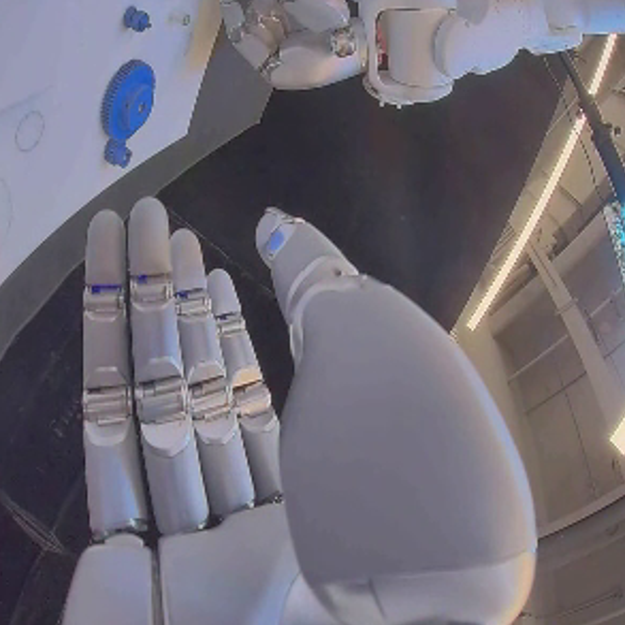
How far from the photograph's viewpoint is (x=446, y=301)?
45.88 inches

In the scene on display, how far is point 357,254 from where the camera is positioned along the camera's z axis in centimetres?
106.8

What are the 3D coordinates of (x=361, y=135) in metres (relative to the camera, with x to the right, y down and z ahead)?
(0.172, -0.498, 0.932)

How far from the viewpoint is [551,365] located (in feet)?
7.128

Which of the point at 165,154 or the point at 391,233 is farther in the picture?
the point at 391,233

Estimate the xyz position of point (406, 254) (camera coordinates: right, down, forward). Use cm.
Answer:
(36.8, -18.2, 108.6)

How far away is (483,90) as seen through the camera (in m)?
0.899

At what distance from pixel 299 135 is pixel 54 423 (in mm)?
970

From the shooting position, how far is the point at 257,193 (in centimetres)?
96.2

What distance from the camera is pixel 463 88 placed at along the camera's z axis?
2.933 feet

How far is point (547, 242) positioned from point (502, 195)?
2181 millimetres

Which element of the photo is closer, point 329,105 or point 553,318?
point 329,105

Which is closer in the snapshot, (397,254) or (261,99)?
(261,99)

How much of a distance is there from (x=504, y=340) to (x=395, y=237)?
231.2 centimetres

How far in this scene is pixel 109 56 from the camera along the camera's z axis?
149mm

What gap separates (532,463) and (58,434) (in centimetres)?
316.5

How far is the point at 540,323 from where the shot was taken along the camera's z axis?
229.8 centimetres
